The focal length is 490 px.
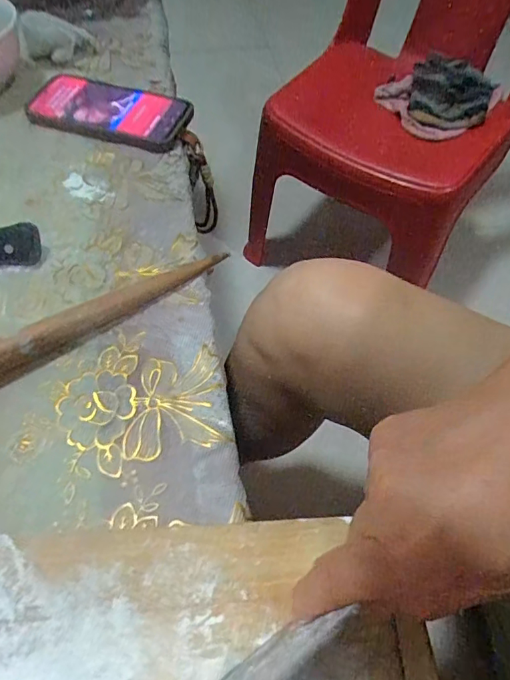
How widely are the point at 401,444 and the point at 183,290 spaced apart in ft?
0.807

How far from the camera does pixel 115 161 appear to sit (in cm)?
48.6

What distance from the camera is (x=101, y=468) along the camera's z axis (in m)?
0.320

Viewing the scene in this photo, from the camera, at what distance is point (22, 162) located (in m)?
0.471

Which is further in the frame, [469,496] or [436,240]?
[436,240]

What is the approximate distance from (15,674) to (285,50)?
26.13 inches

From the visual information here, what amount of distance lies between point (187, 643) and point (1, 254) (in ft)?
1.047

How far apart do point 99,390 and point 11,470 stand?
0.075 meters

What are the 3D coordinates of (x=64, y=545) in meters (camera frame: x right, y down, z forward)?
(-0.105, 0.113, 0.271)

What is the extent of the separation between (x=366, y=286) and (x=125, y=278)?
194 mm

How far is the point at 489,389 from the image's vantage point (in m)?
0.214

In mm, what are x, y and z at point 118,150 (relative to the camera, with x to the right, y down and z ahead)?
(-137, -190, 493)

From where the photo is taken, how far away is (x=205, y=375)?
361 mm

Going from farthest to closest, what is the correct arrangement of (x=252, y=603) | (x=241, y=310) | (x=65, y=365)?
1. (x=241, y=310)
2. (x=65, y=365)
3. (x=252, y=603)

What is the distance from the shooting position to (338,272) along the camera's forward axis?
0.373 m

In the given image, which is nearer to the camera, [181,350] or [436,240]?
[181,350]

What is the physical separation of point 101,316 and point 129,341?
0.028 meters

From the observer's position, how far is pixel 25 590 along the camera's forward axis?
258mm

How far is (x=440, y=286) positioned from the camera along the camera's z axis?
1.087m

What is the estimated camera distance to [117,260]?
414 mm

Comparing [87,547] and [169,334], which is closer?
[87,547]

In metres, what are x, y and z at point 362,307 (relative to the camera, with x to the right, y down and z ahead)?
(0.080, -0.024, 0.365)

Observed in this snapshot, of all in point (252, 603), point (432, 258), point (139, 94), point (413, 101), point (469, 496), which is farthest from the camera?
point (432, 258)
